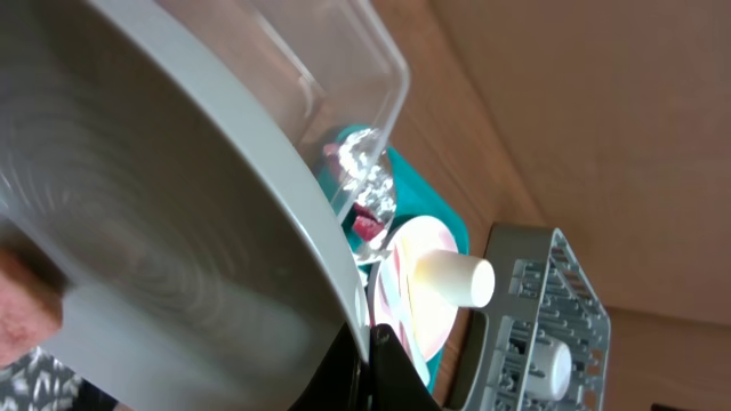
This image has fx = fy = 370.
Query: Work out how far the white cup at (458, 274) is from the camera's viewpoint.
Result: 17.5 in
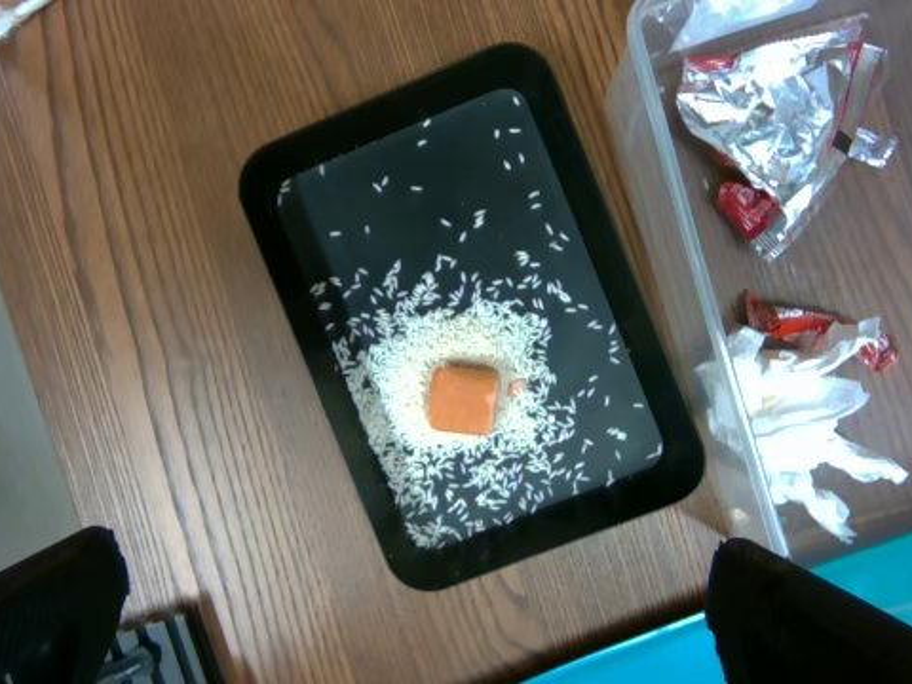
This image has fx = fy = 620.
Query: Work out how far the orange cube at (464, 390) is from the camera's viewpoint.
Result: 14.0 in
